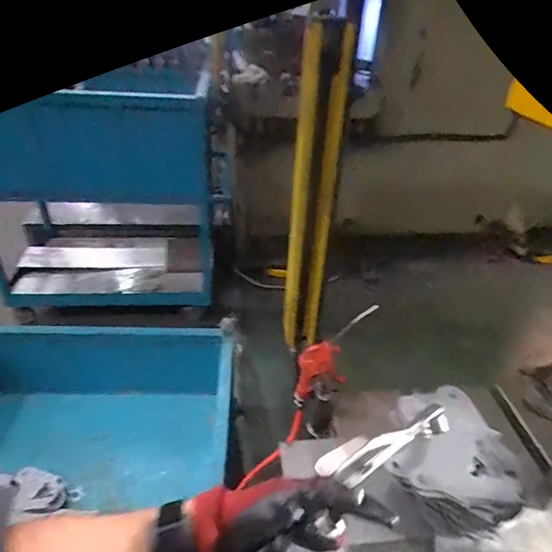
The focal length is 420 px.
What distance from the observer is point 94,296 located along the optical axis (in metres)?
2.245

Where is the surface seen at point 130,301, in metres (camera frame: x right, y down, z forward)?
(-0.816, 0.144, 2.347)

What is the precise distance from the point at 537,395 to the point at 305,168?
574mm

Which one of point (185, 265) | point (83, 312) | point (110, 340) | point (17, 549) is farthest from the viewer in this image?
point (185, 265)

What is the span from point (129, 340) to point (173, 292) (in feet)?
2.666

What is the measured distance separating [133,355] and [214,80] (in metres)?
1.531

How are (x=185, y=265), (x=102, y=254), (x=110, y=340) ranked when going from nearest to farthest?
(x=110, y=340) < (x=102, y=254) < (x=185, y=265)

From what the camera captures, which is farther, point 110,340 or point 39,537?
point 110,340

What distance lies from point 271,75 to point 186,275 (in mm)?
1328

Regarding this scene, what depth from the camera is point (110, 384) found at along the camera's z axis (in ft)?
5.439

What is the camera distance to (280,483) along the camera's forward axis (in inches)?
14.66

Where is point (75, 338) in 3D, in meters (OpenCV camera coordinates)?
(-0.759, 0.235, 1.579)

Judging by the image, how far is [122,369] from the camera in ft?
5.416

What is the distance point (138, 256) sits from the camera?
253.9 centimetres

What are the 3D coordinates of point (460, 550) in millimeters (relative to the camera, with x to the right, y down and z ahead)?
(232, 346, 527)

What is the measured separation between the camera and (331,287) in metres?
2.919

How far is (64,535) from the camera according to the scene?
0.339 metres

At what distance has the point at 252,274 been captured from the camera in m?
2.782

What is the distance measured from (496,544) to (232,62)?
7.872 feet

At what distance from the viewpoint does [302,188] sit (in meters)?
0.635

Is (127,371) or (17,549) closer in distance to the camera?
(17,549)

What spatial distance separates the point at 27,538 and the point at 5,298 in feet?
6.870

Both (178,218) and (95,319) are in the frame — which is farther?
(178,218)
